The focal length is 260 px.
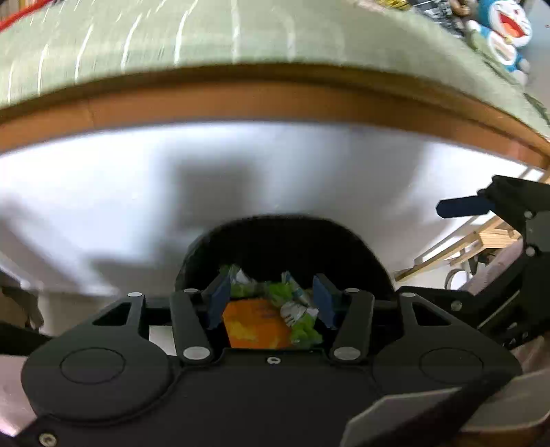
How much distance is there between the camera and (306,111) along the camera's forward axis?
0.185m

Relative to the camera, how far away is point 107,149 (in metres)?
0.204

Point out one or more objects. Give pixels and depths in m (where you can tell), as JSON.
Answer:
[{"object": "green cloth", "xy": [240, 34], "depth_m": 0.112}, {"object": "orange box", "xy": [254, 323]}, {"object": "blue cat plush", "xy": [505, 27]}, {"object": "black bin", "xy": [285, 224]}, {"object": "white drape", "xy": [275, 165], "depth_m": 0.268}]

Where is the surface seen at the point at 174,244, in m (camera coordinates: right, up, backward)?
(-0.153, -0.043, -0.377)

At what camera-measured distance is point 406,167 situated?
0.973 feet

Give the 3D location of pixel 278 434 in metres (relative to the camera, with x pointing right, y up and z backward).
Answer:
(0.001, -0.039, -0.034)

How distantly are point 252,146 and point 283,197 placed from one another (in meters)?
0.094

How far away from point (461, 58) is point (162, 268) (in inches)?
22.97

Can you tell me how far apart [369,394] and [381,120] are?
8.28 inches

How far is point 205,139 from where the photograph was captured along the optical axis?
22.3 cm

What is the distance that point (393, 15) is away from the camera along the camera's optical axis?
0.259m

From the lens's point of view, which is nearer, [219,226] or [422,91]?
[422,91]

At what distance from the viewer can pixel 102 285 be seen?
0.495m

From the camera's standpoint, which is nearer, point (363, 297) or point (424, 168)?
point (363, 297)

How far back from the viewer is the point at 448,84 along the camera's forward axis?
141mm

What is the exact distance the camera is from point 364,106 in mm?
182

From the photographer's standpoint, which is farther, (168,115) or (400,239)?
(400,239)

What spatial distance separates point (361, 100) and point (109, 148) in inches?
8.97
